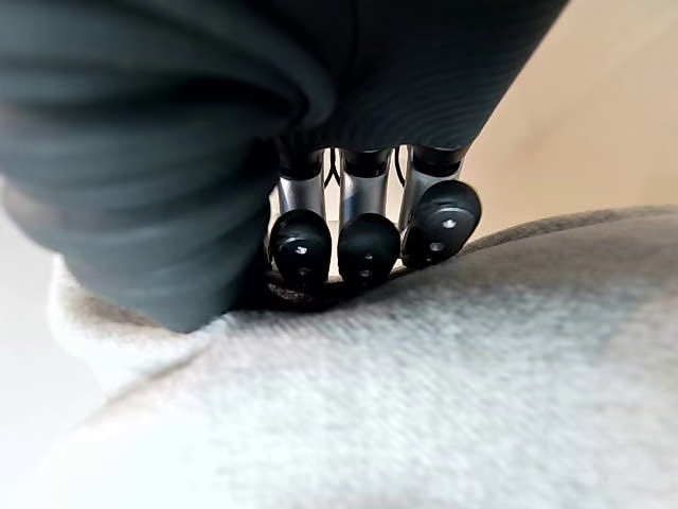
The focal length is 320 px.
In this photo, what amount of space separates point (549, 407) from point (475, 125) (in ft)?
0.210

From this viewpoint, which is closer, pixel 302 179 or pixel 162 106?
pixel 162 106

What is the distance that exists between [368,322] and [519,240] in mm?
54

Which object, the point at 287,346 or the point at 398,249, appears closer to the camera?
the point at 287,346

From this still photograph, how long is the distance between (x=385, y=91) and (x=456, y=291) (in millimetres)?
48

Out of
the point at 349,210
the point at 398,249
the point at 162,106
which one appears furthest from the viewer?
the point at 349,210

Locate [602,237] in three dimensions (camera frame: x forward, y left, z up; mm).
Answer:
(81, -69, 8)

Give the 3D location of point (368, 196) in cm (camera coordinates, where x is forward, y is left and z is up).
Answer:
(13.0, -1.5, 2.9)

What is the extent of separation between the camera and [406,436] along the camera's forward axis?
0.203 ft

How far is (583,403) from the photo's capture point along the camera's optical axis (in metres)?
0.059

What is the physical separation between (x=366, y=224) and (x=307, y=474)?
69 millimetres

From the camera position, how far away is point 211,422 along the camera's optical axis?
68mm

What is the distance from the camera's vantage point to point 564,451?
0.188ft

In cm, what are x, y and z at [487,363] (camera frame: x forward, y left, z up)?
(6.6, -3.2, -2.0)

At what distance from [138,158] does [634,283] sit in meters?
0.095

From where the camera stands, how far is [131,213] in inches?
1.93

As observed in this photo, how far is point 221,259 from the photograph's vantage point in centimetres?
6.7

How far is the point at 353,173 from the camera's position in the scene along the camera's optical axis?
0.121m

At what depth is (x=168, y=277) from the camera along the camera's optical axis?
6.3cm

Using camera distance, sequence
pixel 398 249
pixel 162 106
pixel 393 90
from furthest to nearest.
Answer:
pixel 398 249, pixel 393 90, pixel 162 106

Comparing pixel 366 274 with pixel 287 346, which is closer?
pixel 287 346

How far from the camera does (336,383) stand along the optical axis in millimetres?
68
